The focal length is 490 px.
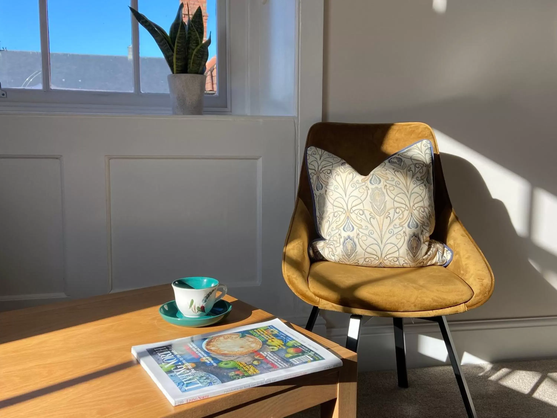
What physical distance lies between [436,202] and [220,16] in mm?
1180

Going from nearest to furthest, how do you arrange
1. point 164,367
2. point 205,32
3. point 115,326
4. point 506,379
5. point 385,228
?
1. point 164,367
2. point 115,326
3. point 385,228
4. point 506,379
5. point 205,32

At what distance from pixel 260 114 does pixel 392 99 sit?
554mm

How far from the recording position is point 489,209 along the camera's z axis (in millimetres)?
1857

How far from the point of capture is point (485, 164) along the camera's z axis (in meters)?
1.84

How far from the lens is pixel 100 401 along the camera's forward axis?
0.65m

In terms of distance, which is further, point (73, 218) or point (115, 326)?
point (73, 218)

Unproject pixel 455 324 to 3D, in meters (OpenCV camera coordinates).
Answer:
(0.68, 0.45, 1.87)

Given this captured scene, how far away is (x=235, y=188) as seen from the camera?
1738 mm

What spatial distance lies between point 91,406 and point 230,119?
47.5 inches

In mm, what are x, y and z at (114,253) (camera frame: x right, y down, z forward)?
(-568, 152, 1677)

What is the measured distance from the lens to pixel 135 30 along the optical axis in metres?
1.96

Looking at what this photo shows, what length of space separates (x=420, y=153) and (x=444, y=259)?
0.34 m

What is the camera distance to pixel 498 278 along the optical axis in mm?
1890

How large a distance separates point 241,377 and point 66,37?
1.71 m

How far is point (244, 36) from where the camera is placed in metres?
2.05

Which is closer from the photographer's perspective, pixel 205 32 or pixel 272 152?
pixel 272 152

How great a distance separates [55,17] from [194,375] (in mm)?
1713

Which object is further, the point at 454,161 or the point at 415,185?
the point at 454,161

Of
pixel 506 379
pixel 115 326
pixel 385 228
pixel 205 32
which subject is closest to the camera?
pixel 115 326

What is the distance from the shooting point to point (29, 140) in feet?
5.16

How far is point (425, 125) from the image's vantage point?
5.26ft

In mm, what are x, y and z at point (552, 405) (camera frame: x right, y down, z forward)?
(871, 624, 1541)
